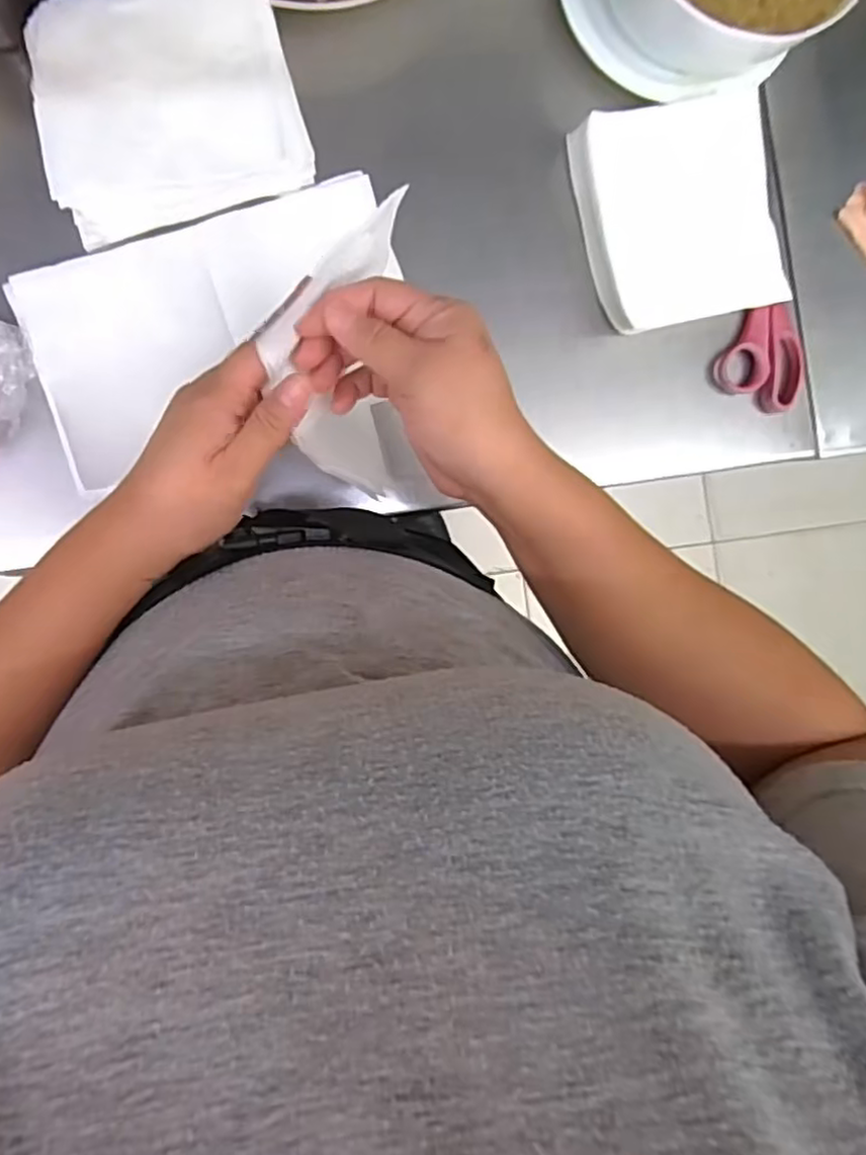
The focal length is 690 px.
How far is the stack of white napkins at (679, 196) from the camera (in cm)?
50.3
